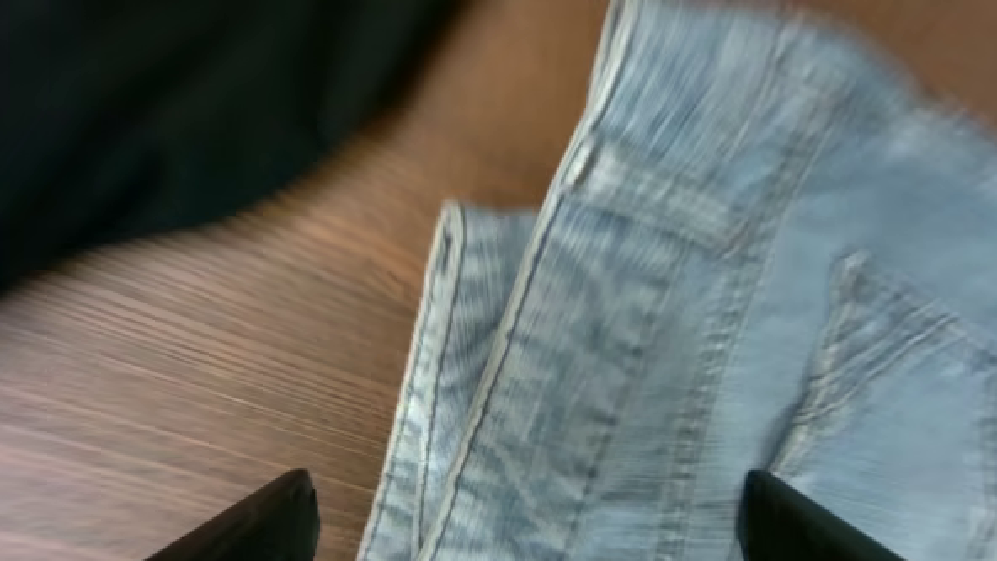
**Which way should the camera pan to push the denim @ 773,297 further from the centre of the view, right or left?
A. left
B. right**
A.

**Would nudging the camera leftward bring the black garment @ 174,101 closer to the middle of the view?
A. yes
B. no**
A.

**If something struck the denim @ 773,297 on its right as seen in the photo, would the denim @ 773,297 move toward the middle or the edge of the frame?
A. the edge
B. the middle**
B.

